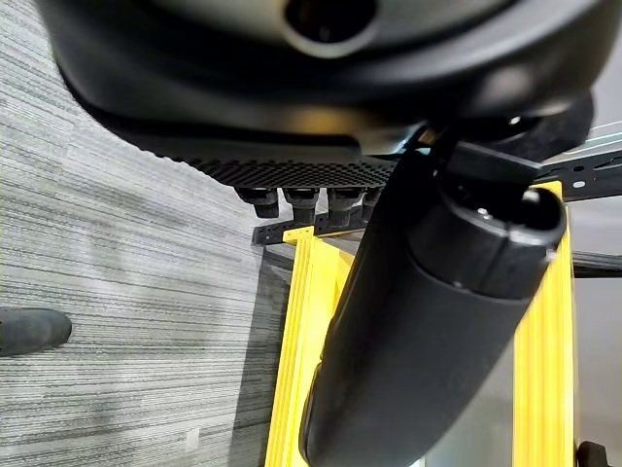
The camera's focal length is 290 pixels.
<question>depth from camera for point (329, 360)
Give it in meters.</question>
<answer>It's roughly 0.076 meters from the lens.</answer>
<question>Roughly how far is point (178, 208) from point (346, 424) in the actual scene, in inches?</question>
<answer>Roughly 23.5 inches.</answer>
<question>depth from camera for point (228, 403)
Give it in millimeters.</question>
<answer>630 millimeters, roughly.</answer>
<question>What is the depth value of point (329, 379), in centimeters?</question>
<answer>I'd estimate 7.6 centimeters.</answer>
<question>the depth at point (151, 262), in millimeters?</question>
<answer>Approximately 538 millimeters.</answer>
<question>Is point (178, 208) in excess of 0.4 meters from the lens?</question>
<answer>Yep.</answer>
